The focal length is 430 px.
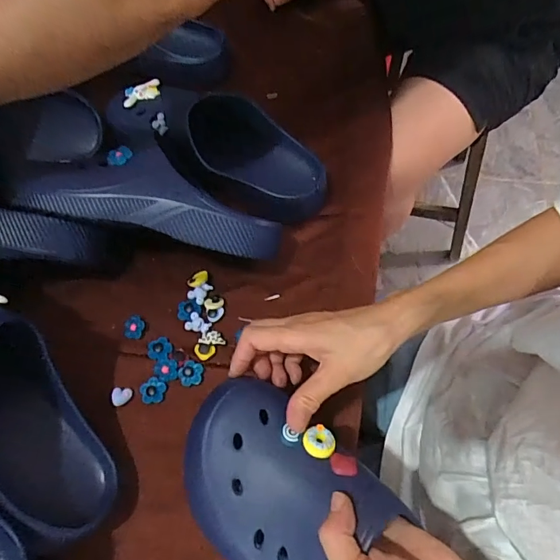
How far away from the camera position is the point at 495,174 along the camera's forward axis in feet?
4.50

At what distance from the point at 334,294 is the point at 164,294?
0.626 feet

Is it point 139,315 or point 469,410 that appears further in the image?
point 139,315

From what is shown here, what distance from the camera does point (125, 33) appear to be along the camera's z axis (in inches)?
12.78

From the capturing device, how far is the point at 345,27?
0.69 metres

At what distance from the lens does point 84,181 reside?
42.2 cm

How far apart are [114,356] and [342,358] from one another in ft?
0.84

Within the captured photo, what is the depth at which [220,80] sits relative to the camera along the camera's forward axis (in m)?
0.62

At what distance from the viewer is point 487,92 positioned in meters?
0.61

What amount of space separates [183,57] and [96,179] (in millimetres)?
278

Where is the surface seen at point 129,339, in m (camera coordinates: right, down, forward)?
(-0.161, 0.064, 0.463)

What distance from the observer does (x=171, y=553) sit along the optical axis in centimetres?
37.1

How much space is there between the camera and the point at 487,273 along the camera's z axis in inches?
13.79

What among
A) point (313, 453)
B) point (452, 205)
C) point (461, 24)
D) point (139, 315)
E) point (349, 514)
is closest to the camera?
point (349, 514)

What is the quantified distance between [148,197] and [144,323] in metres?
0.14

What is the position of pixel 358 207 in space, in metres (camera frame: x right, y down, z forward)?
(0.093, -0.086, 0.509)

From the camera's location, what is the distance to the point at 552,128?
4.769ft

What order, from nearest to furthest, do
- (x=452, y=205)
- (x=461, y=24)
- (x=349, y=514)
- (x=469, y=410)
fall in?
(x=349, y=514) < (x=469, y=410) < (x=461, y=24) < (x=452, y=205)

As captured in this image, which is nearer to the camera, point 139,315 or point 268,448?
point 268,448

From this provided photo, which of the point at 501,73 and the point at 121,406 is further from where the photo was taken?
the point at 501,73

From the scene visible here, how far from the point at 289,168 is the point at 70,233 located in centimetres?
25.4

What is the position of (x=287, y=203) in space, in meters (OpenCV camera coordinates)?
(0.009, -0.086, 0.488)

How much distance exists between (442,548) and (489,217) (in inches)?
46.28
